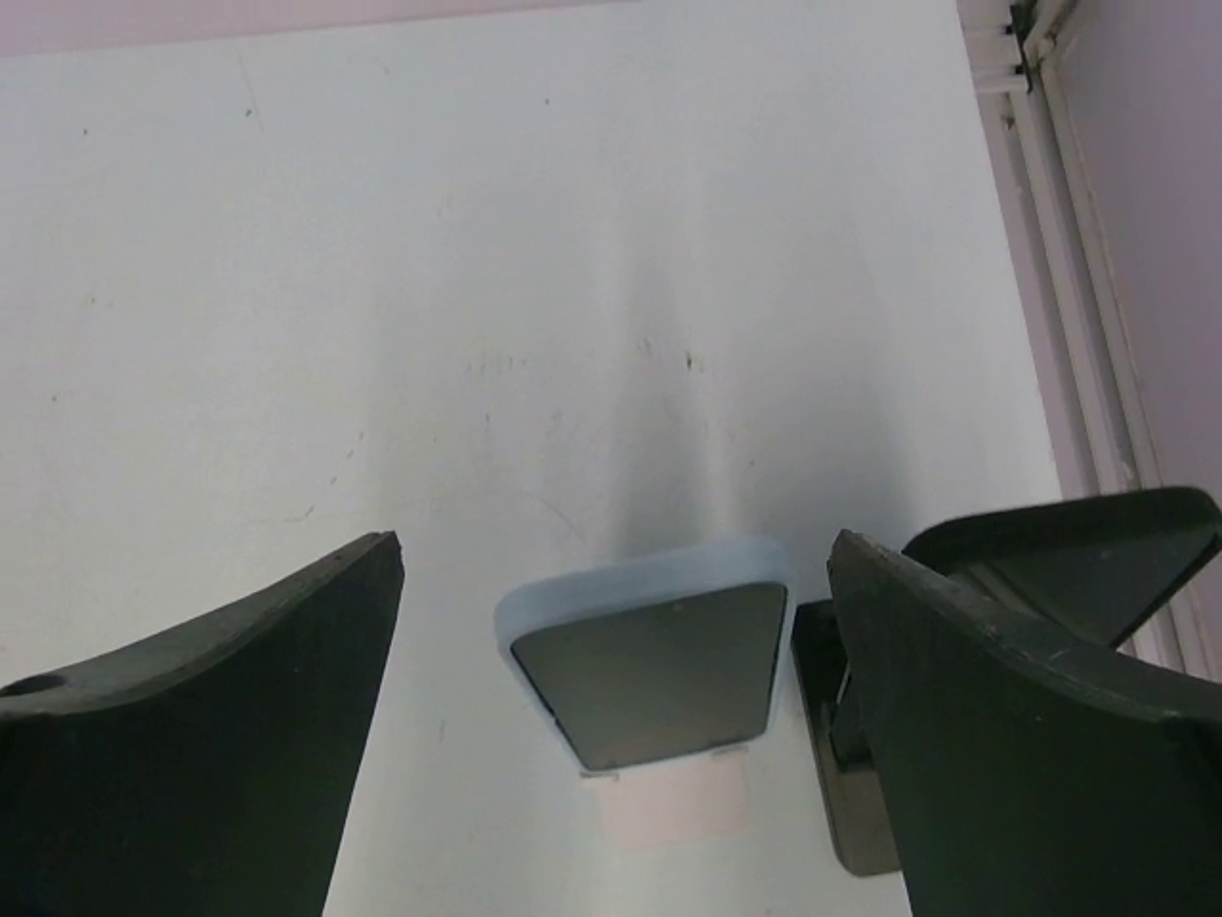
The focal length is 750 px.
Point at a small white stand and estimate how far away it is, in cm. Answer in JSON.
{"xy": [673, 818], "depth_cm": 32.0}
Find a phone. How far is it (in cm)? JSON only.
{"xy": [655, 660], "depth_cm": 20.0}
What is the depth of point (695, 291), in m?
0.39
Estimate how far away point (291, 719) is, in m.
0.10
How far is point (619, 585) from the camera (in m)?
0.17
